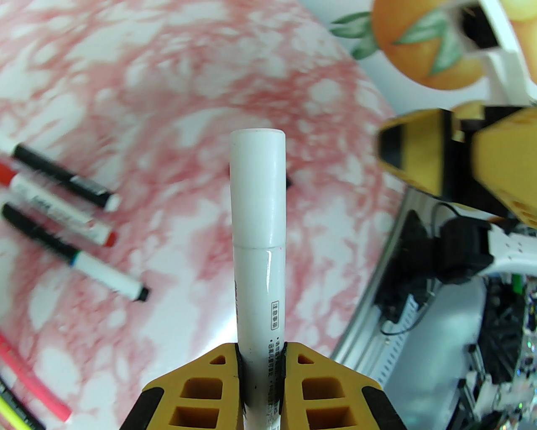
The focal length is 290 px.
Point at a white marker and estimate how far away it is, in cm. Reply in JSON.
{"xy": [258, 150], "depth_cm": 7.0}
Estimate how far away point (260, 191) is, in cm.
7.2
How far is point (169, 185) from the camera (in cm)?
24.2
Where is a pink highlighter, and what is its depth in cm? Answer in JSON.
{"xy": [62, 411], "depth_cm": 13.3}
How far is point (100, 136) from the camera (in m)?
0.21
